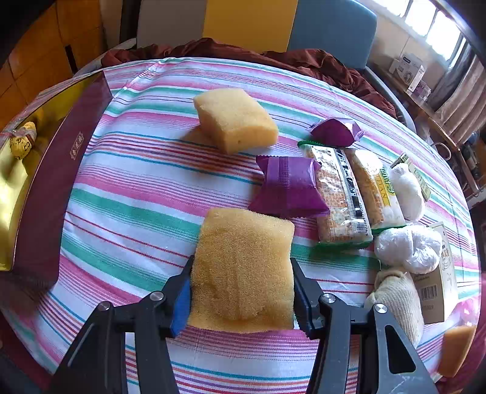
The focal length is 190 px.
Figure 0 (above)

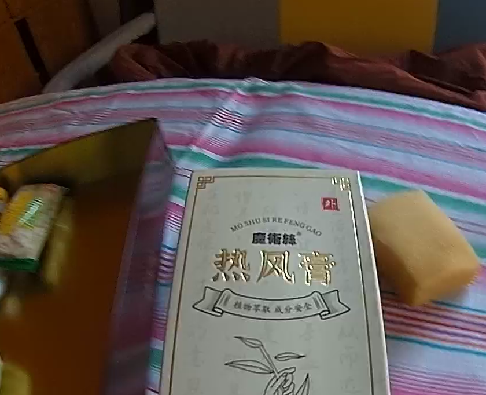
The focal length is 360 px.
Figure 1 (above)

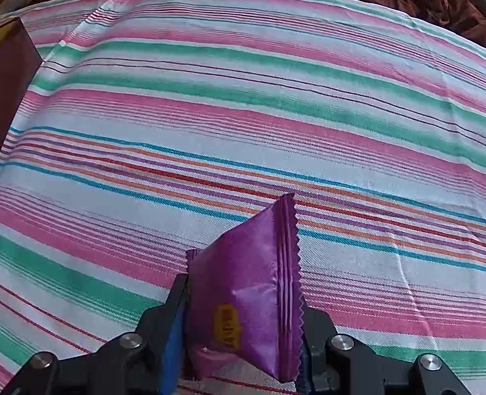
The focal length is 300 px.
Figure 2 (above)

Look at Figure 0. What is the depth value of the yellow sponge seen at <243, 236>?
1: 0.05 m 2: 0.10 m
2: 0.10 m
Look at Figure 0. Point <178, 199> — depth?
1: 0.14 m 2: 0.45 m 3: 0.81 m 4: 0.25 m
1: 0.14 m
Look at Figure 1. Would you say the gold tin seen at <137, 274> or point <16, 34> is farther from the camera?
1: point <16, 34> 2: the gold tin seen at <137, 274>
1: point <16, 34>
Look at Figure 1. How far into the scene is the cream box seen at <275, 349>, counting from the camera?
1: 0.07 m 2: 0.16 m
1: 0.07 m
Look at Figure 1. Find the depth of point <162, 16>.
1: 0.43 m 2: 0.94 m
2: 0.94 m
